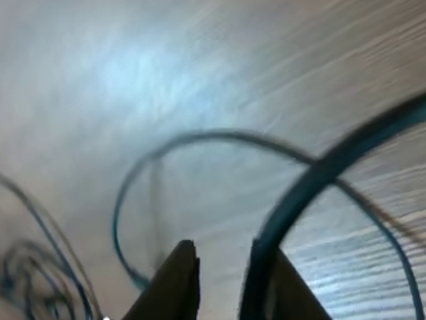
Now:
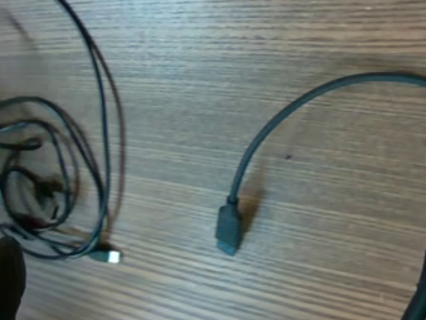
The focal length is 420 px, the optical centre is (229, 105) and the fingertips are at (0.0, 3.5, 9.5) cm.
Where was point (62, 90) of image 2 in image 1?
[28, 232]
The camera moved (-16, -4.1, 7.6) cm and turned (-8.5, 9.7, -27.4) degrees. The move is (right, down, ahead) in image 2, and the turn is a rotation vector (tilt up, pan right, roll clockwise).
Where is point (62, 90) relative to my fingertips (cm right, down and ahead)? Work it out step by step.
In image 1: (28, 232)
Lens distortion: small
Corrected for the turn = (28, 232) rotated by (8.5, -9.7, 27.4) degrees = (-87, 46)
Shift in x = -87 − 62 = -149 px
Pixels from centre = -87 − 229 = -316 px
Depth = (focal length × move right − pixels from centre × move ahead) ÷ shift = (420 × (-16) − (-316) × 7.6) ÷ (-149) = (-6720 − (-2401.6)) ÷ (-149) = -4318.4 ÷ (-149) = 29.0 cm
Right of the camera = (x − centre x) × depth ÷ focal length = (62 − 229) × 29.0 ÷ 420 = -11.5 cm
Down from the camera = (y − centre y) × depth ÷ focal length = (90 − 105) × 29.0 ÷ 420 = -1.0 cm
From the fingertips = (right, down, depth) − fingertips = (-11.5, -1.0, 29.0) − (0.0, 3.5, 9.5) = (-11.5, -4.5, 19.5) cm
If I closed now, would that point be between the fingertips? no
